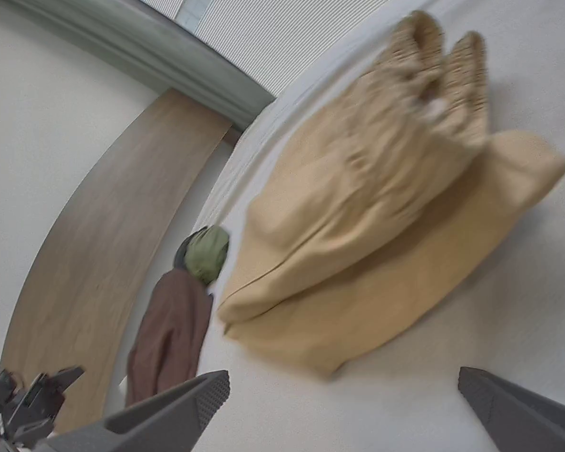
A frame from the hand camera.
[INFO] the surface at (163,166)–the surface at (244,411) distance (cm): 108.8
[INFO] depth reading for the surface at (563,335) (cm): 4.0
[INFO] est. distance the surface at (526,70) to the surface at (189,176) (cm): 115.5
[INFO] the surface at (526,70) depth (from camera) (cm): 9.1
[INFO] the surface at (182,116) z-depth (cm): 119.0
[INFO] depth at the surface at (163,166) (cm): 105.7
